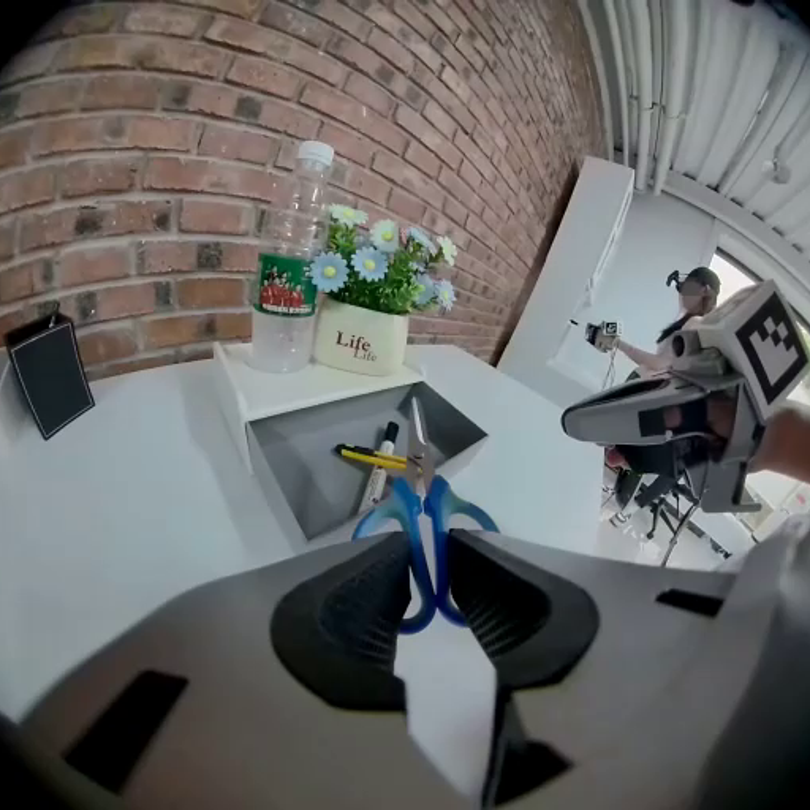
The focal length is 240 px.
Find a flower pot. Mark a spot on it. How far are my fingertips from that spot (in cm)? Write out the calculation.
Where the fingertips would meet: pixel (439, 517), depth ≈ 11.0 cm
Flower pot: pixel (364, 342), depth ≈ 26.2 cm
Ahead = object depth − fingertip depth = 26.2 − 11.0 = 15.2 cm
Right of the fingertips ≈ -7.5 cm
Down from the fingertips ≈ -12.9 cm
Straight-line distance = √(ahead² + right² + down²) = √(15.2² + (-7.5)² + (-12.9)²) = 21.3 cm
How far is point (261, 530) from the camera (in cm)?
16.4
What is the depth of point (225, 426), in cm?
23.3
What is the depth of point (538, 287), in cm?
109.1
